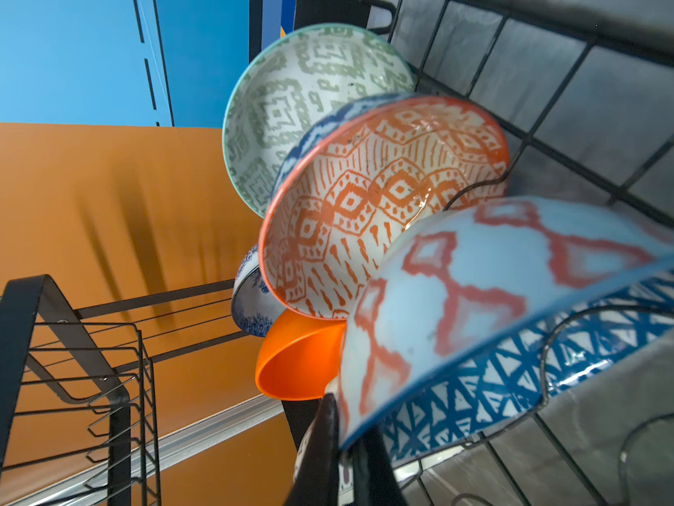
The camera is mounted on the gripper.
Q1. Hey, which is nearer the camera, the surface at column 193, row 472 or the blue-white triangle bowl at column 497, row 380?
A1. The blue-white triangle bowl at column 497, row 380 is in front.

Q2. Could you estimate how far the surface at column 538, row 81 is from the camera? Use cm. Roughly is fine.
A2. It's 12 centimeters away.

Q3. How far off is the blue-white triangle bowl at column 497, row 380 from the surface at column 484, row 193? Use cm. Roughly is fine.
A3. The distance is about 8 centimeters.

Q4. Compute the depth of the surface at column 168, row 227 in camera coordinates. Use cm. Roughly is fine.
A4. About 31 centimeters.

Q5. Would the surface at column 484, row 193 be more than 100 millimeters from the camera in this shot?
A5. yes

